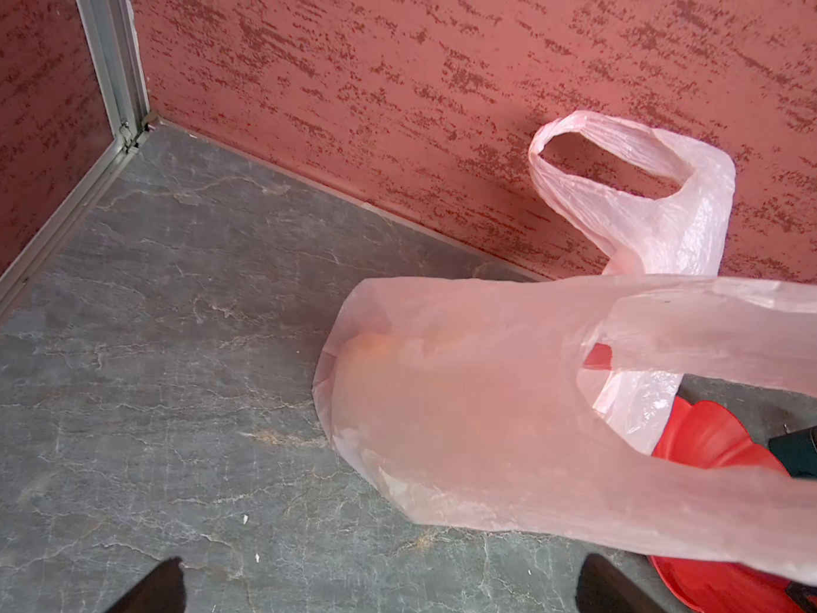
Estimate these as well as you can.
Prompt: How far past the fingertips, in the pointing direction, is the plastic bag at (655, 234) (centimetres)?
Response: 20.3 centimetres

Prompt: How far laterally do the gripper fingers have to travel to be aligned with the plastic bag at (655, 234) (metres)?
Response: right: 0.183 metres

